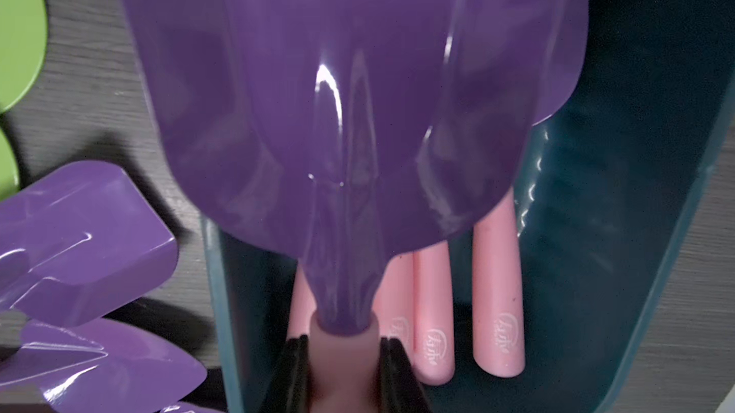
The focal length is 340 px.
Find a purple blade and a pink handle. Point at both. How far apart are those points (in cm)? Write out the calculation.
Purple blade: at (71, 248), depth: about 16.6 cm
Pink handle: at (499, 301), depth: about 16.0 cm
Gap in the image plane: about 20.6 cm
Depth gap = 16.6 - 16.0 = 0.6 cm
Straight-line distance = sqrt(gap in the image plane^2 + depth gap^2) = sqrt(20.6^2 + 0.6^2) = 20.6 cm
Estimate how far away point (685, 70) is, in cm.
11.3
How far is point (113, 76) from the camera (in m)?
0.146
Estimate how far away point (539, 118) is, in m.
0.150
